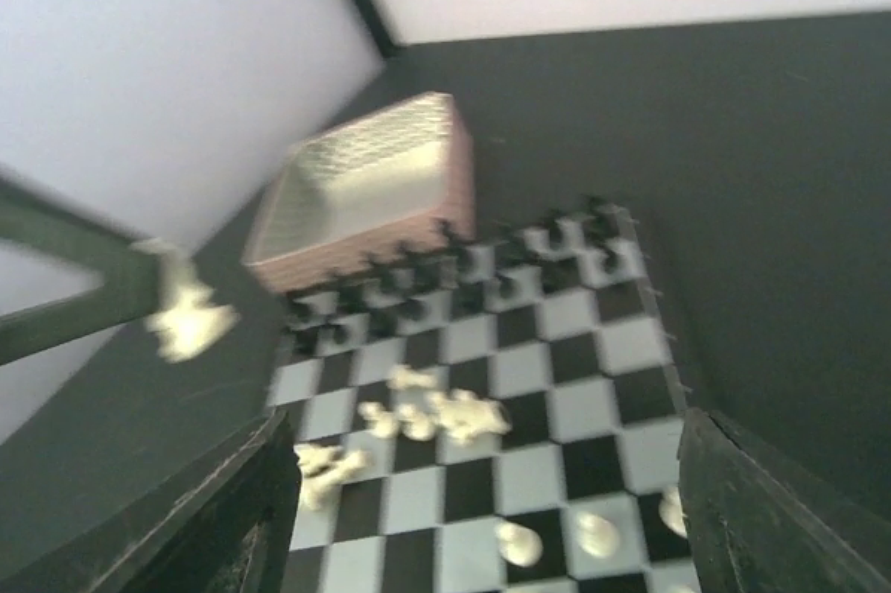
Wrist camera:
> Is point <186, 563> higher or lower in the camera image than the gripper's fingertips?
lower
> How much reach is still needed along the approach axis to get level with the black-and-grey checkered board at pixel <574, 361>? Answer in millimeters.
192 millimeters
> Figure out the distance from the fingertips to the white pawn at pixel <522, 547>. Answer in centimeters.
19 centimeters
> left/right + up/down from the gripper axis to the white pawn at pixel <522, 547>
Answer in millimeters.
right by 18 millimeters; down by 162 millimeters
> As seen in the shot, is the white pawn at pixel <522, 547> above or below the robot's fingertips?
below
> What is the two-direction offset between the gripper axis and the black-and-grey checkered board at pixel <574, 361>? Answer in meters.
right by 0.05 meters; down by 0.13 meters
